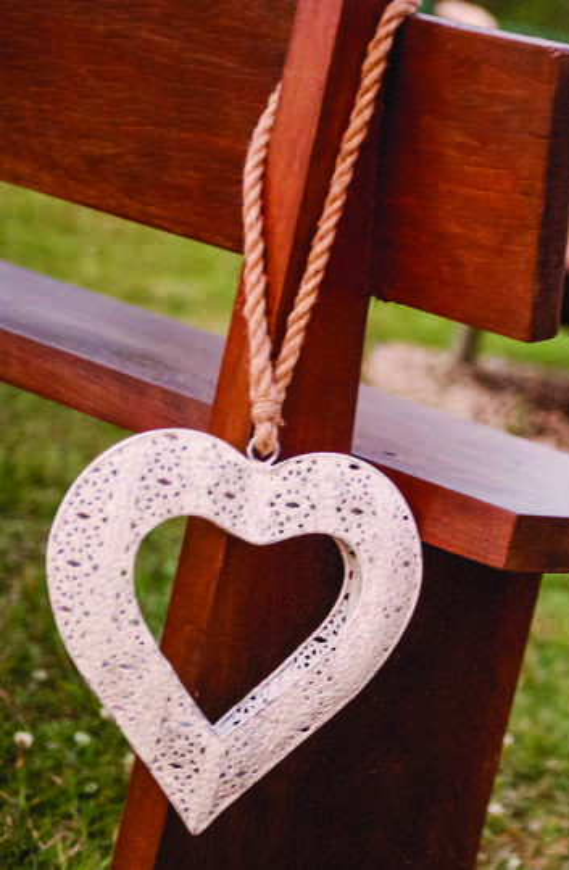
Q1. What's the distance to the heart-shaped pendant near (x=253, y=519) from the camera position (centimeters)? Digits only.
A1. 92.2

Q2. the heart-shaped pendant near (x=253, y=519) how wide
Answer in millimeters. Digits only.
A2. 200

